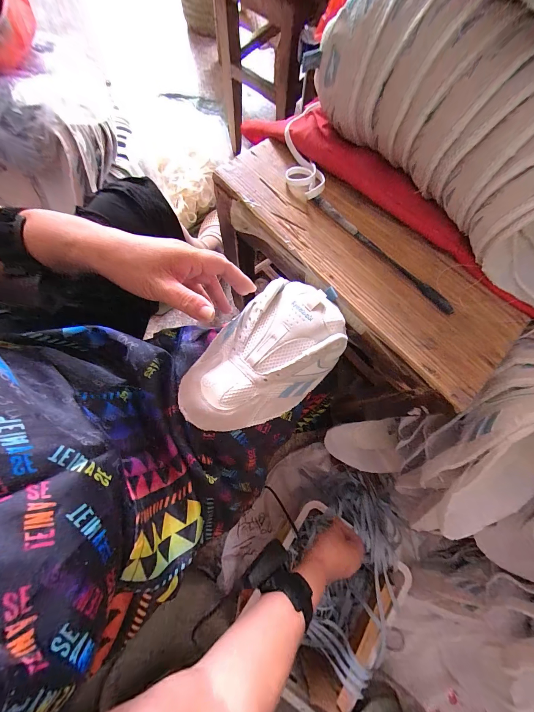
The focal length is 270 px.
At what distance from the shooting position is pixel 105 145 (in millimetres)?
653

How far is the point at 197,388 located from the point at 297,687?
609mm

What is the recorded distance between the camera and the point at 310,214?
360 mm

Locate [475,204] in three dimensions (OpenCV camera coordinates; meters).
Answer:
(0.227, -0.165, 0.299)

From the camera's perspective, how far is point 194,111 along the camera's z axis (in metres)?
0.878

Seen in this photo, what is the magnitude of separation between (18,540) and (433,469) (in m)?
0.437

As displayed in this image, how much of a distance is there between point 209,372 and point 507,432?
34.8cm

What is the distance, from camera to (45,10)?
40.93 inches

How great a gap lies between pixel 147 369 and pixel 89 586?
204 mm

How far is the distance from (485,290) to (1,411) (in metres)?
0.479

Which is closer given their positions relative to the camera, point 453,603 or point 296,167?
point 296,167

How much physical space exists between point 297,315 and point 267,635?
1.178 ft

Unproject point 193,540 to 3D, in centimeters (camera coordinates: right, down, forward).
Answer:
(-7.9, 19.8, 29.3)

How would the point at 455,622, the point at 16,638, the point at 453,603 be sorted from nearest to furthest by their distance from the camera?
the point at 16,638, the point at 453,603, the point at 455,622

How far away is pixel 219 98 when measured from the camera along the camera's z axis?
92.0cm

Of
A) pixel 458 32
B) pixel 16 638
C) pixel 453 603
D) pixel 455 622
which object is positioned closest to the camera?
pixel 16 638

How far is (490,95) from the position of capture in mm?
258

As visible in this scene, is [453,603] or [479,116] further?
[453,603]

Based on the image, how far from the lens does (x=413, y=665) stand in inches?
23.38

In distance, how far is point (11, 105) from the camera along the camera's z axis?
0.518 meters

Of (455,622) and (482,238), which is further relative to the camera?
(455,622)

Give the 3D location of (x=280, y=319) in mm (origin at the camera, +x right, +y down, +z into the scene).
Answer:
(15, -41, 308)

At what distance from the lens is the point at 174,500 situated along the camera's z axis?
308 millimetres
